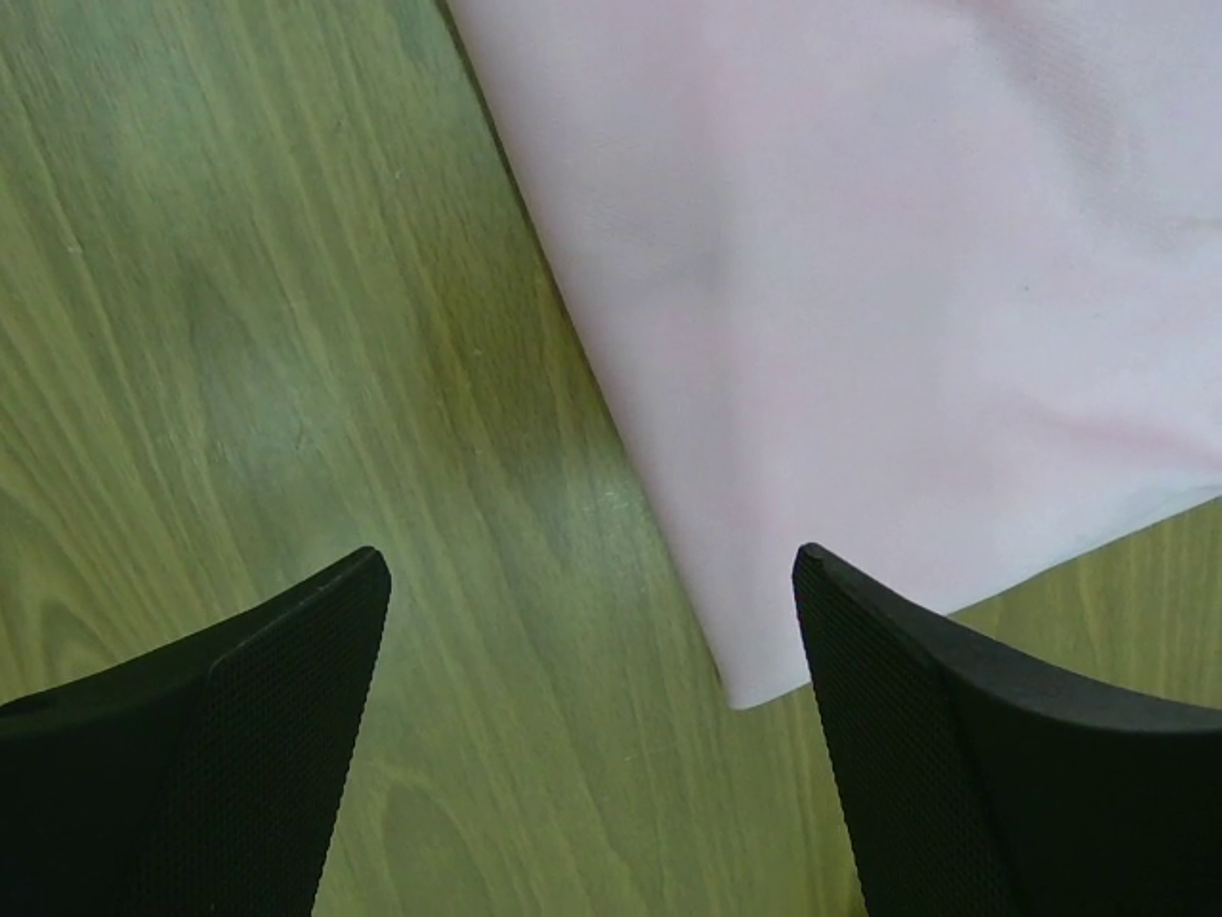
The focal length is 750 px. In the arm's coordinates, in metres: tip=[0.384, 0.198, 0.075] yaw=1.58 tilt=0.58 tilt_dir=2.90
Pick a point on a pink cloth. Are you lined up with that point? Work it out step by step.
Pink cloth: at (884, 253)
Where the gripper would land: (559, 469)
Gap right in the picture ~ 0.081 m
Gap up in the picture ~ 0.056 m
Picture right, in the arm's axes = (cos(yaw), sin(yaw)) = (cos(1.58), sin(1.58)) = (-0.009, 1.000)
Picture up, in the arm's axes = (-sin(yaw), cos(yaw)) = (-1.000, -0.009)
Move = gap right * picture right + gap up * picture up = 0.081 * (-0.009, 1.000) + 0.056 * (-1.000, -0.009) = (-0.057, 0.080) m
New position = tip + move = (0.384, 0.198) + (-0.057, 0.080) = (0.327, 0.278) m
Distance to move = sqrt((-0.057)**2 + 0.080**2) = 0.098 m
Lined up (within 0.02 m)? 0.098 >= 0.02, so no
